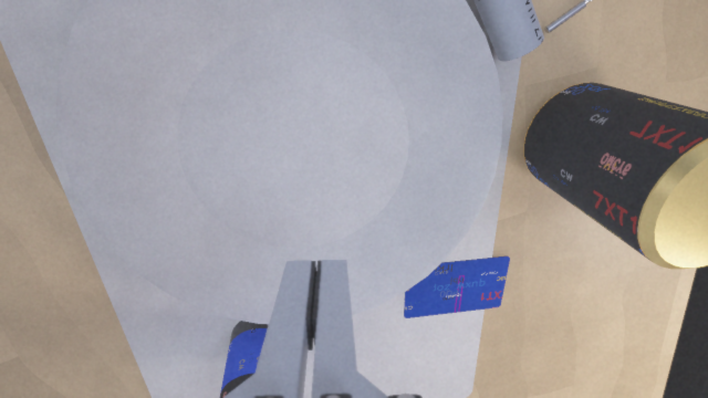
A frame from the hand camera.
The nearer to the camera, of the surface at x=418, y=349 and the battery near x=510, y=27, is the battery near x=510, y=27.
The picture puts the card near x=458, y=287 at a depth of 12.6 inches.
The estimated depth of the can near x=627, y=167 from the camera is 7.3 inches.
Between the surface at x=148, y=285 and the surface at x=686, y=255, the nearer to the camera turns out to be the surface at x=686, y=255.
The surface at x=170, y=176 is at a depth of 9.4 inches.
